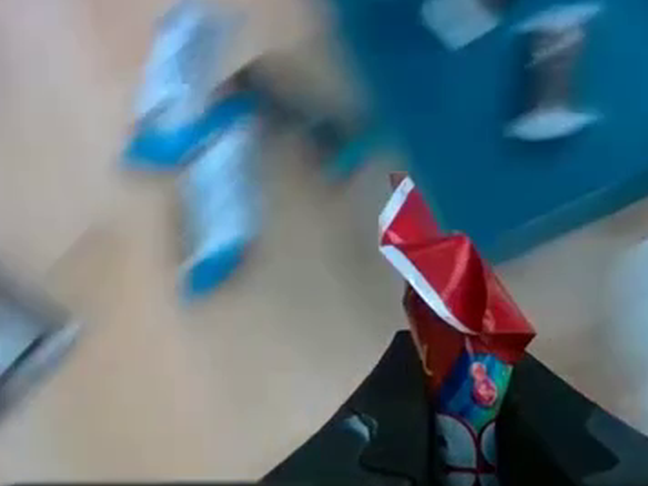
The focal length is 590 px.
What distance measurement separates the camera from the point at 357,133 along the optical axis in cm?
30.0

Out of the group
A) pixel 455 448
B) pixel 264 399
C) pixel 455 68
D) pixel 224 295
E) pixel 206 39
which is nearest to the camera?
pixel 455 448

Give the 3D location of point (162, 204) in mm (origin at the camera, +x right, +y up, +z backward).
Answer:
(-76, 18, -301)

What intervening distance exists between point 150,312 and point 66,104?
128 mm

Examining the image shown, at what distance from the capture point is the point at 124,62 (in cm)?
33.7

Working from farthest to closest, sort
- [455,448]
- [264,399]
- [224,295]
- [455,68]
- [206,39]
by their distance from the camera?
[206,39] → [455,68] → [224,295] → [264,399] → [455,448]

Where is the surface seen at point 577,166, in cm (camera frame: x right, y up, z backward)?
(12.4, 3.7, -27.6)

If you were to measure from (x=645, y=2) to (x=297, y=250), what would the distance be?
0.758 feet

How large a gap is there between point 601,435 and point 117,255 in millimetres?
265

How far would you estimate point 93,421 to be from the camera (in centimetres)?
26.7

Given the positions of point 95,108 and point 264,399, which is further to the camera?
point 95,108

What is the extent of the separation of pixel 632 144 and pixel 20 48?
1.079 ft

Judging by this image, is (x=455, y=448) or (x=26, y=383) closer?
(x=455, y=448)

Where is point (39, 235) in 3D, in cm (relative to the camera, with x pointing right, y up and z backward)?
(-13.5, 0.3, -30.5)

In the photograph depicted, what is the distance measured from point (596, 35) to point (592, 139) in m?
0.06

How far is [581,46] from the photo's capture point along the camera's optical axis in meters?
0.30

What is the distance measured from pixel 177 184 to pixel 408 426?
0.834ft

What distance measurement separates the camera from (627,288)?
0.25 meters

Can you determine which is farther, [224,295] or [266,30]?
[266,30]

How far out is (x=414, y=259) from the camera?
0.288 ft

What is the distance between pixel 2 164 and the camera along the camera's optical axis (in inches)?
12.72

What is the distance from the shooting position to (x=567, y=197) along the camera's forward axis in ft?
0.89

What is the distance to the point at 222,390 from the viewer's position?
0.864 feet
